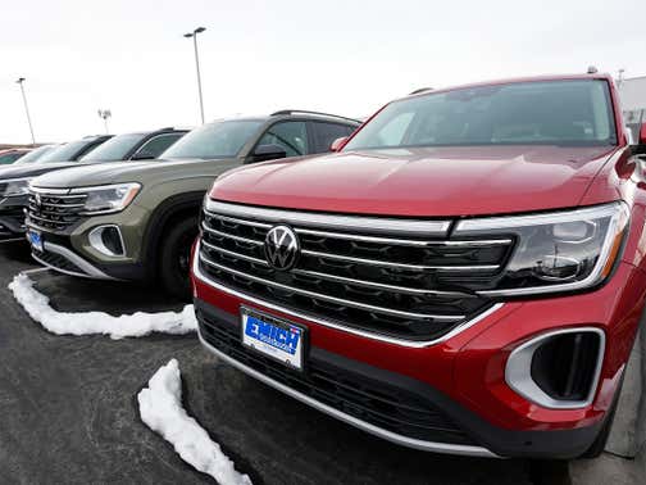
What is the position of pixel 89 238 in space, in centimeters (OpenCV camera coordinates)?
(-180, -3, 307)

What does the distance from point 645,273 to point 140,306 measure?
339 cm

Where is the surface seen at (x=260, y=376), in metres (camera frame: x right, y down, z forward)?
(-0.26, 0.56, 1.70)

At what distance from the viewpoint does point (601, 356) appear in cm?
119

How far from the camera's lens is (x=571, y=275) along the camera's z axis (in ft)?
3.97

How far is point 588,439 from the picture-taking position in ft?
4.03

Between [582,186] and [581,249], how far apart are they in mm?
213

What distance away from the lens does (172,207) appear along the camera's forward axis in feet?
10.7

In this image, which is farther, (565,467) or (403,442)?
(565,467)

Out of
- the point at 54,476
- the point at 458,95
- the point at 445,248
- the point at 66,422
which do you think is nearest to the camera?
the point at 445,248

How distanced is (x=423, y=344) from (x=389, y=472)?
0.79m

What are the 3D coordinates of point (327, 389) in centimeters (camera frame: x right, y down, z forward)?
(1, 54, 149)

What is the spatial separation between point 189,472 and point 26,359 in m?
1.66

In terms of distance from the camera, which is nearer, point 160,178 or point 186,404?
point 186,404

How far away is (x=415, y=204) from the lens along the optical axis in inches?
50.1

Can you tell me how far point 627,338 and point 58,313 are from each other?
144 inches

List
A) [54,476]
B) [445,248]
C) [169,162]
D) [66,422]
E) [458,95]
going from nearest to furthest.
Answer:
[445,248]
[54,476]
[66,422]
[458,95]
[169,162]

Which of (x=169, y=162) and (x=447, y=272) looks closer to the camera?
(x=447, y=272)

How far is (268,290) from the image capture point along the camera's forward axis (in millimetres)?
1638

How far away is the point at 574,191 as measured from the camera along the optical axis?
4.16 ft

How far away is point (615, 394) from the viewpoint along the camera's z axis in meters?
1.33

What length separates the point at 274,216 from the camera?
155cm

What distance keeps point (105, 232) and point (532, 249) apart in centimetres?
297
